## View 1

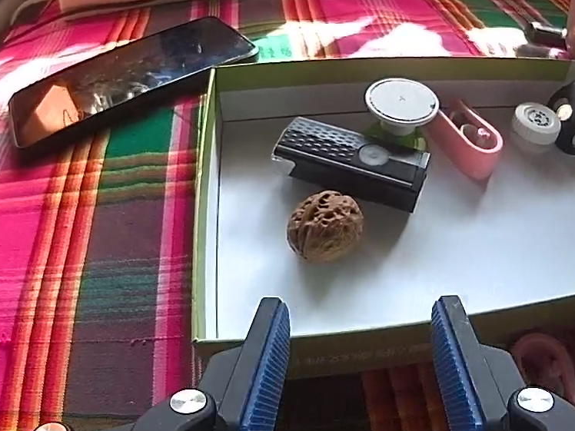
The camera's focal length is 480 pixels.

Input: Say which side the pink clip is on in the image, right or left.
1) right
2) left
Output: 1) right
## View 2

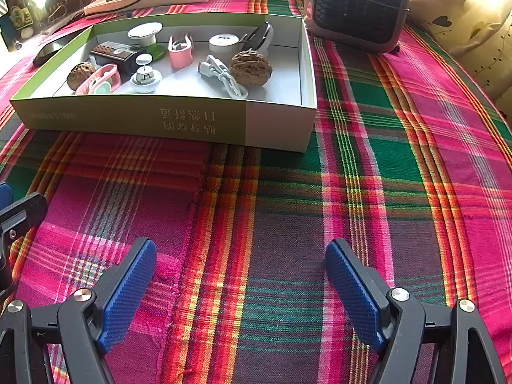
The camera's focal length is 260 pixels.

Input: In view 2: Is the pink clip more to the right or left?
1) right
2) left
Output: 2) left
